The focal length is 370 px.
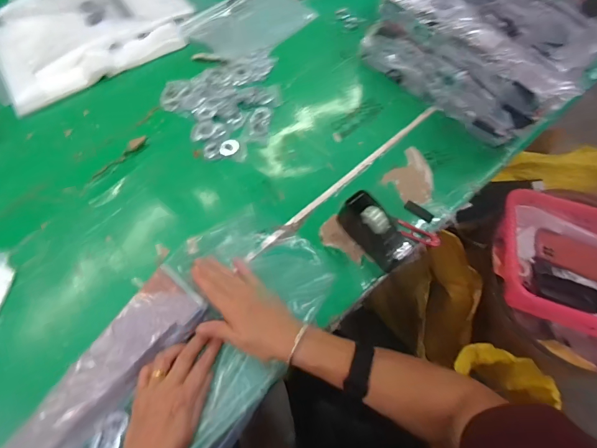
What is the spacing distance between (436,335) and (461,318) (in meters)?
0.08

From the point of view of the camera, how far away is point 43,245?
548 mm

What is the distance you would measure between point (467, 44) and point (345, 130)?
0.733ft

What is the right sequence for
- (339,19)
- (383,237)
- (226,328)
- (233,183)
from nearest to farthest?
(226,328)
(383,237)
(233,183)
(339,19)

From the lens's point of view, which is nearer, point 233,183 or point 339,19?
point 233,183

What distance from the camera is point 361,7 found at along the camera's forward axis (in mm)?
837

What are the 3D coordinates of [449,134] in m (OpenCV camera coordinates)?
(0.309, -0.184, 0.747)

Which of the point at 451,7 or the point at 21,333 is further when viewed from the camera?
the point at 451,7

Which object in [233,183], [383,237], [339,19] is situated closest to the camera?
[383,237]

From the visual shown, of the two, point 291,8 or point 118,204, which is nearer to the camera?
point 118,204

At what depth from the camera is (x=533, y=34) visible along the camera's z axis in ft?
1.69

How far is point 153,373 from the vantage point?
464mm

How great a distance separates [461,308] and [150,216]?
63.1 centimetres

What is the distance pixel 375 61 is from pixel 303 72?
13.7cm

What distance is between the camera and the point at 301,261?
21.57 inches

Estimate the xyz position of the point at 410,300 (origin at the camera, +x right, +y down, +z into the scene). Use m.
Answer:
(0.233, 0.157, 0.790)

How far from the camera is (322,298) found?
524 millimetres

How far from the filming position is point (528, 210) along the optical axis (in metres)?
0.75

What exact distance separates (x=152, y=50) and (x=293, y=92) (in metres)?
0.28

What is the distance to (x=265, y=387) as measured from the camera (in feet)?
1.59

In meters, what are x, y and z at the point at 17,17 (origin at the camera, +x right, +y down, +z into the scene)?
(-0.584, -0.427, 0.712)

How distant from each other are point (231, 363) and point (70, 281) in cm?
26.7

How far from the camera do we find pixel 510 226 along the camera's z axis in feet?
2.29
